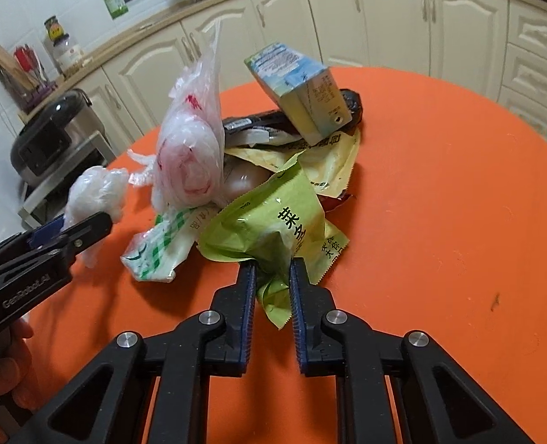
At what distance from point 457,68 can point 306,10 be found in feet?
3.309

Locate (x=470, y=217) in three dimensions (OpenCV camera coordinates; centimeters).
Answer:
(13.2, 0.0, 14.4)

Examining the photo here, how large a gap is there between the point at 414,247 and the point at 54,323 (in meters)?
0.307

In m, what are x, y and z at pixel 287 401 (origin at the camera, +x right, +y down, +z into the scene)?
(0.007, 0.093, 0.116)

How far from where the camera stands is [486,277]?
119 millimetres

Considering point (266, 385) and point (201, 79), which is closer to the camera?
point (266, 385)

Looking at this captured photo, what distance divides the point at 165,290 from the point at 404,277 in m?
0.156

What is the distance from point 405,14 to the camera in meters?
0.917

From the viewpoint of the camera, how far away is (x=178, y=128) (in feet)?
0.494

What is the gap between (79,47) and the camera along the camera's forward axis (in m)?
0.958

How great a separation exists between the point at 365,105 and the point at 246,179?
0.505ft

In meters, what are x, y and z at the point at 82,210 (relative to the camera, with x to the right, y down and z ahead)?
(-0.131, -0.005, 0.150)

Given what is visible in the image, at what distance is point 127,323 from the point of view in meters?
0.165

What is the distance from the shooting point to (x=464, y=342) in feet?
0.343

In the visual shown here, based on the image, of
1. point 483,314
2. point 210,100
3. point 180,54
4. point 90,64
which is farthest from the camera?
point 180,54

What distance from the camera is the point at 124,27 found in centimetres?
113.7

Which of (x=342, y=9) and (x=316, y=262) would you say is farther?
(x=342, y=9)

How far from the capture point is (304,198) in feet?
0.414

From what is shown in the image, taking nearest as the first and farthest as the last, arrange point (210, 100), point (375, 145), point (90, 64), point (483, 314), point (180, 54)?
point (483, 314) → point (210, 100) → point (375, 145) → point (90, 64) → point (180, 54)

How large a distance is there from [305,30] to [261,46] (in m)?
0.372

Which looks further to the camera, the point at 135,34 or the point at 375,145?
the point at 135,34

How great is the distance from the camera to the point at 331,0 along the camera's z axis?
45.34 inches

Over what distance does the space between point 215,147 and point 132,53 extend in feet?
3.886
